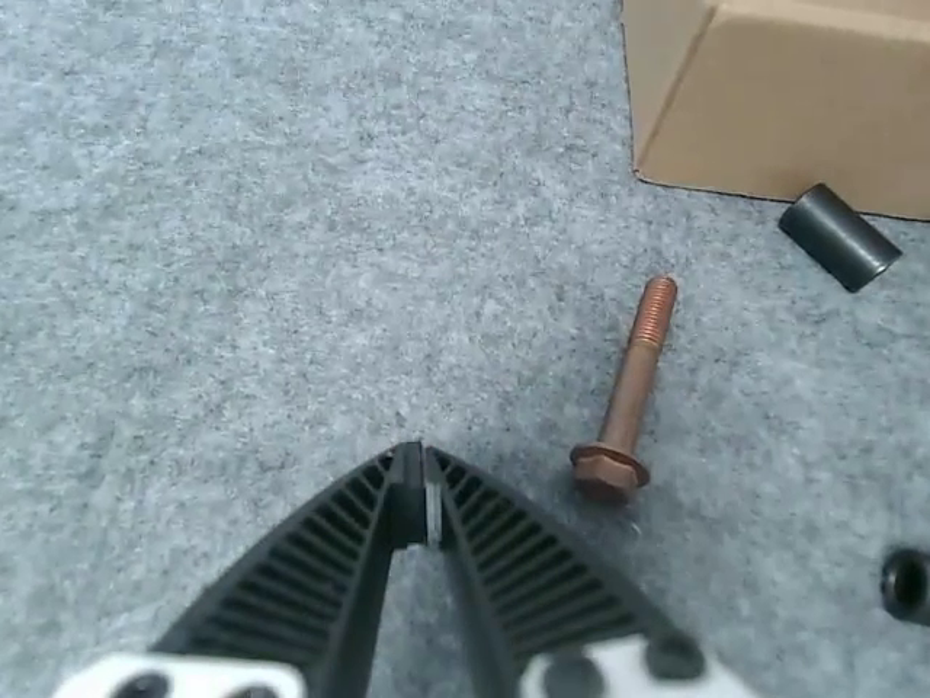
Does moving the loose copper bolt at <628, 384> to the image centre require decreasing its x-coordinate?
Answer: yes
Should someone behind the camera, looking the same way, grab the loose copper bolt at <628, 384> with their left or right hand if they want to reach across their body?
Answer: left
